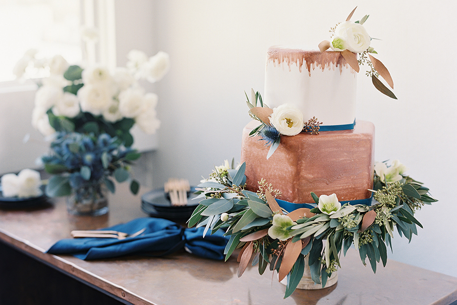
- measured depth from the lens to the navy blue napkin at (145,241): 5.3 feet
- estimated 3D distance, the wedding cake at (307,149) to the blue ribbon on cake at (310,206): 0.4 feet
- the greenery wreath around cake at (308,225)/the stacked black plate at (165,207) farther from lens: the stacked black plate
